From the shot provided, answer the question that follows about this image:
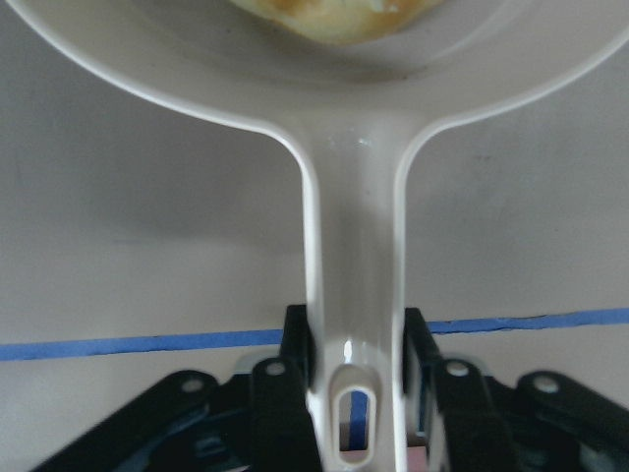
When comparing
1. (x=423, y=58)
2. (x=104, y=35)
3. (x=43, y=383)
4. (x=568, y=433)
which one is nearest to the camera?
(x=568, y=433)

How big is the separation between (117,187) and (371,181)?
0.111 metres

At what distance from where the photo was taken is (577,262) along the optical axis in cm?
23.0

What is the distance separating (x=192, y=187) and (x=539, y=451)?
15.4cm

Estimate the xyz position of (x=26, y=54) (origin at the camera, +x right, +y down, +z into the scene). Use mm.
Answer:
(-108, -66, 166)

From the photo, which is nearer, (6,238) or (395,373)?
(395,373)

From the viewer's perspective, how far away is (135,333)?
0.698 feet

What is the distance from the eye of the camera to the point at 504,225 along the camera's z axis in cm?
21.8

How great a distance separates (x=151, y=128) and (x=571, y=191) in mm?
192

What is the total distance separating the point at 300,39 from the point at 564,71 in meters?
0.092

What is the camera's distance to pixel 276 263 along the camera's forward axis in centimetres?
20.9

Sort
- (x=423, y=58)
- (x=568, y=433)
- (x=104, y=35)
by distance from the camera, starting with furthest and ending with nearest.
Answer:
(x=423, y=58) → (x=104, y=35) → (x=568, y=433)

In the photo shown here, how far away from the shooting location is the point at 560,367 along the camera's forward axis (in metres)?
0.251

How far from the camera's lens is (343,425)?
197mm

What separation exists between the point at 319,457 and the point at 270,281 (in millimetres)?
136

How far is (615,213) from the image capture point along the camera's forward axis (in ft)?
0.737

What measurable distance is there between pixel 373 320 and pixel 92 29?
12.0 centimetres

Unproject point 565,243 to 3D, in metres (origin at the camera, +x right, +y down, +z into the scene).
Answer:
(0.123, 0.004, 0.226)

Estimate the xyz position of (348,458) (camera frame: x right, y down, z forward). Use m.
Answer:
(0.010, 0.076, 0.155)

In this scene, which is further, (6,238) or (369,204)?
(6,238)

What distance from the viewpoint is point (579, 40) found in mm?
132

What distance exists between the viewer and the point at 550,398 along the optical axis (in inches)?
3.86

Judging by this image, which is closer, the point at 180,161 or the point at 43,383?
the point at 180,161
